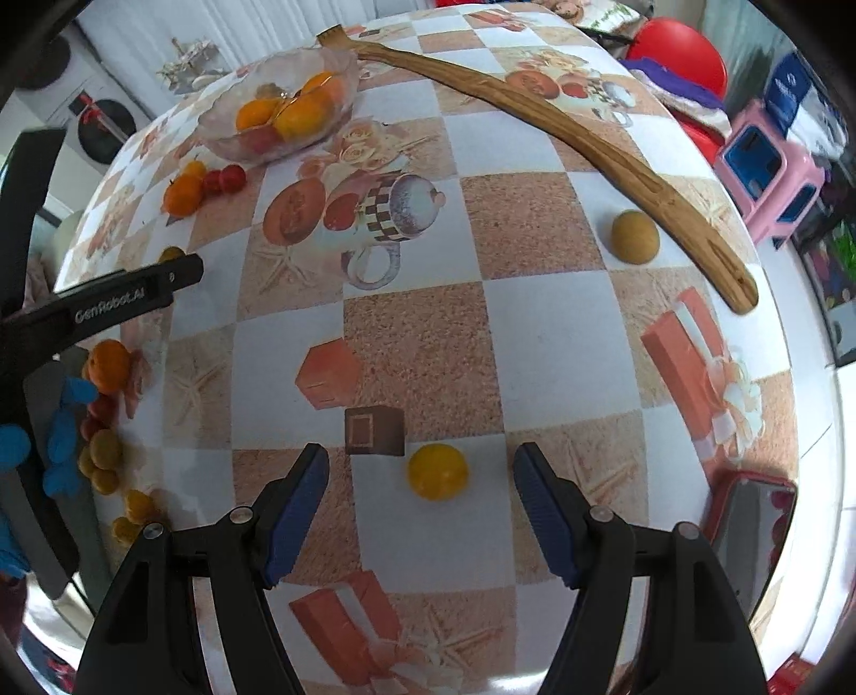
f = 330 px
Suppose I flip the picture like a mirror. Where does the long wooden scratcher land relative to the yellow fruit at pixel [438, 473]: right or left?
left
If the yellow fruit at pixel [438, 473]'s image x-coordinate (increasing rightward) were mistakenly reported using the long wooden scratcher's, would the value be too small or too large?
too large
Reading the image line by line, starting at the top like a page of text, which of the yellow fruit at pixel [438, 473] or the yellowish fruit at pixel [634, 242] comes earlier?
the yellowish fruit
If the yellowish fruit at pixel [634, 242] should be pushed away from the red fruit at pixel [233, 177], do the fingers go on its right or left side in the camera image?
left
